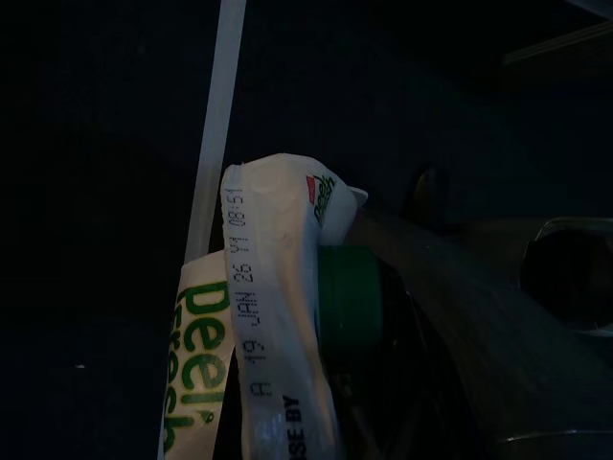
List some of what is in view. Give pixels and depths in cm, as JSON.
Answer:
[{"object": "white carton", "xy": [272, 316], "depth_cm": 7.0}, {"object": "green cap", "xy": [350, 292], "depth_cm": 8.1}]

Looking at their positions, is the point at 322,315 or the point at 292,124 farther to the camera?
the point at 292,124

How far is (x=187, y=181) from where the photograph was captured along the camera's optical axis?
1.760 ft

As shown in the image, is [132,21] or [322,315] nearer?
[322,315]

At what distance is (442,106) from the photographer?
623mm

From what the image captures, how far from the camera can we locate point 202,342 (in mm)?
107

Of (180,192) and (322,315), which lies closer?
(322,315)

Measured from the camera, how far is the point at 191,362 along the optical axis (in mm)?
109

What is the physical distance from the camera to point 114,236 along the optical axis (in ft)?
1.690

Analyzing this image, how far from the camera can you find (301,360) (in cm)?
6.7

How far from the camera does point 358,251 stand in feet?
0.290

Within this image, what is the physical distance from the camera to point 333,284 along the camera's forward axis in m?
0.083

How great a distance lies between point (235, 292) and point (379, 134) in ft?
1.876

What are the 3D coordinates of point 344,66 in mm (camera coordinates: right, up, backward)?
(52, 242, -578)

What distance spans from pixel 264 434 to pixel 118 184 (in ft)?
1.717

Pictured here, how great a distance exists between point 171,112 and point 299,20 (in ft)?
0.732

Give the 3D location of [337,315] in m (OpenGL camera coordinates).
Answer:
(0.006, -0.018, -0.080)

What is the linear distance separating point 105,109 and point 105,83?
33 mm
